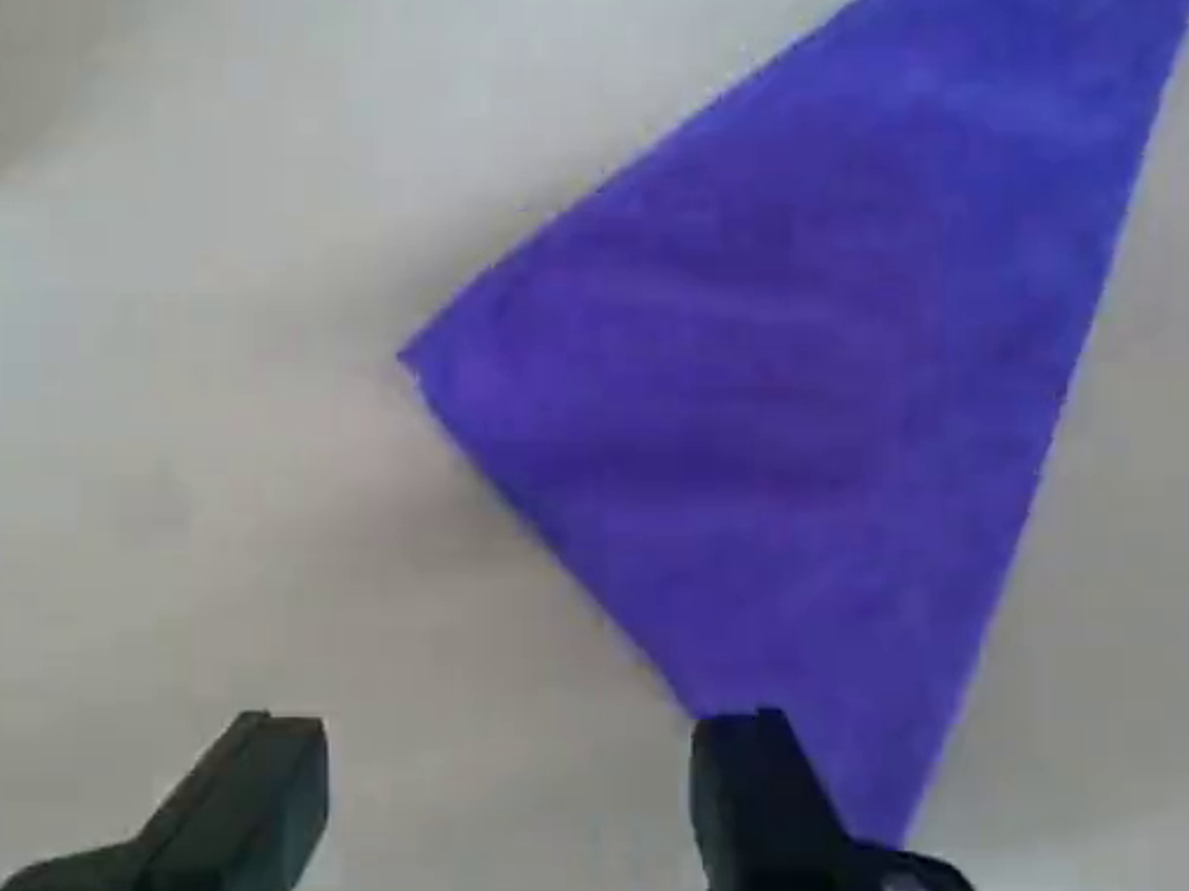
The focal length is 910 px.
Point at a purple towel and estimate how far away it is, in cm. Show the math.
Position in the image: (762, 384)
Edge pixels: (591, 197), (1073, 365)
Size in the image = sqrt((1073 - 591)**2 + (365 - 197)**2) = 510 px
Actual size ~ 15.7 cm
Depth = focal length * actual size / size in the image = 910 * 15.7 / 510 = 28.0 cm
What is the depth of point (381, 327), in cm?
28.1
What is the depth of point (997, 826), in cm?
33.9
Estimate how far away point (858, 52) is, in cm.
25.0
